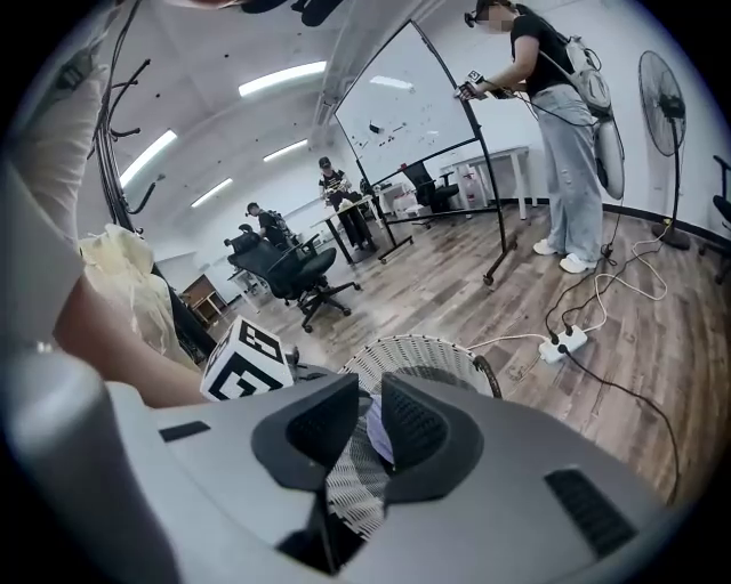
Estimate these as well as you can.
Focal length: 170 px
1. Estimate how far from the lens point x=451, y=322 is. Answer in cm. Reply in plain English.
From the viewpoint of this photo, point x=451, y=322 is 91.0 cm away.
